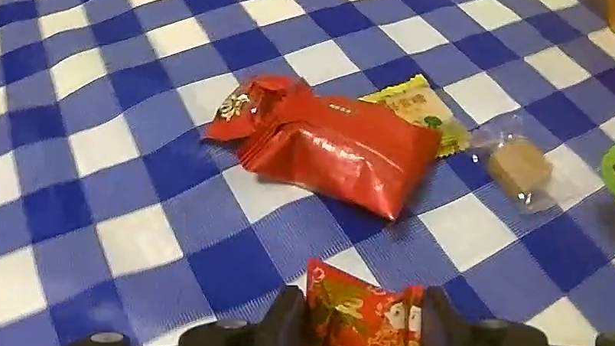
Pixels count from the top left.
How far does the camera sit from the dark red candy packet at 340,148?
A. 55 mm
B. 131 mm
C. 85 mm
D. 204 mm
D
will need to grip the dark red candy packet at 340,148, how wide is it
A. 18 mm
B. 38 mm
B
